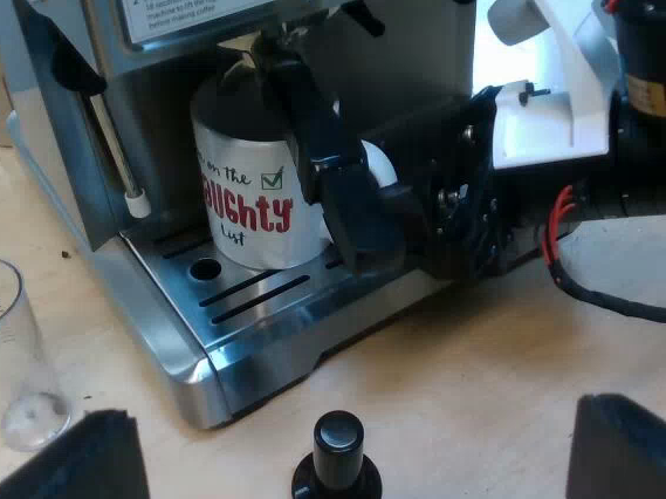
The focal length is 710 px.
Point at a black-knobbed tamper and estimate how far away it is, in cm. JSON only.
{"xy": [336, 472], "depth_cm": 35.5}
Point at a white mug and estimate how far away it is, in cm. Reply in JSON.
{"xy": [247, 197], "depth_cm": 38.6}
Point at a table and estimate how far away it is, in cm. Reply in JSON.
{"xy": [481, 384], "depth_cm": 44.6}
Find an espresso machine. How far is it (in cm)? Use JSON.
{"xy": [60, 138], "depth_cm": 39.3}
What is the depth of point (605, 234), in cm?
54.3
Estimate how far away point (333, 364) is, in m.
0.454
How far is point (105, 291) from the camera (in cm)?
44.8
